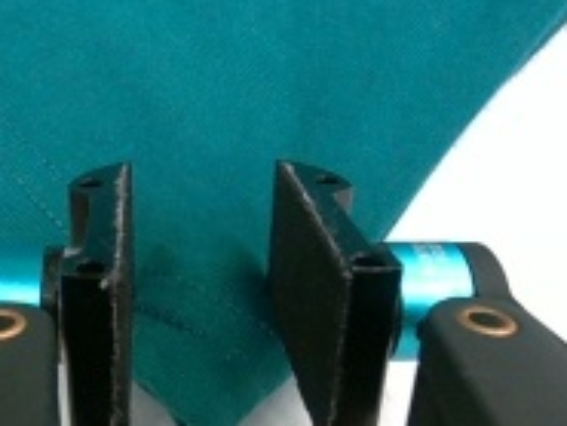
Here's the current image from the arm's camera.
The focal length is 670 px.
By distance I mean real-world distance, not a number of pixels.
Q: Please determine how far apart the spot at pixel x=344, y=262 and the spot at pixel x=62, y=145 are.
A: 7.7 centimetres
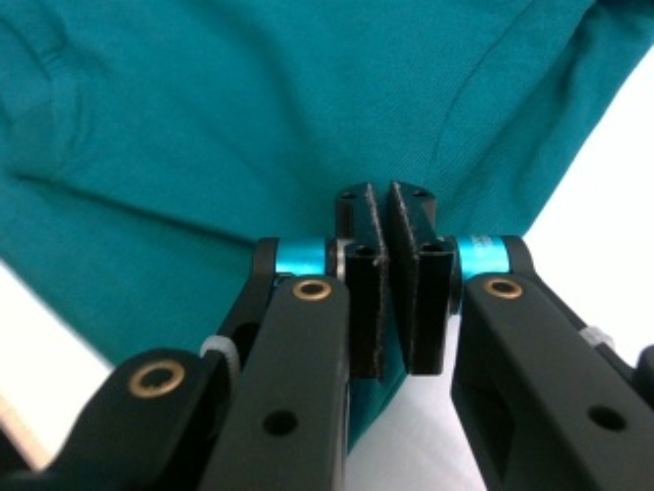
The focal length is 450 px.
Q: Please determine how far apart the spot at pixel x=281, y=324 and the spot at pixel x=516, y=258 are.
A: 5.0 centimetres
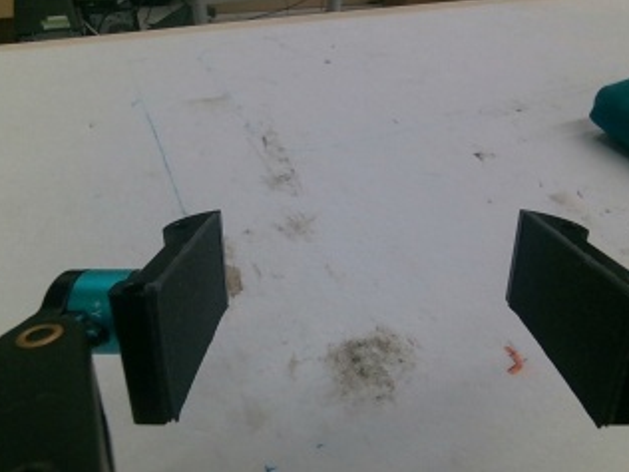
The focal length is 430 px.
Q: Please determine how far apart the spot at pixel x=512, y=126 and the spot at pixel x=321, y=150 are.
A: 13.4 centimetres
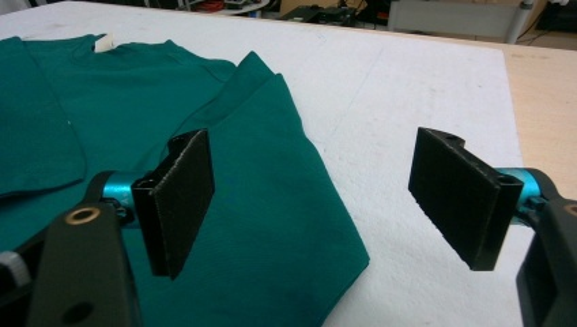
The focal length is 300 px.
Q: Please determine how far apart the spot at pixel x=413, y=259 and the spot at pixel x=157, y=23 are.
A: 48.8 centimetres
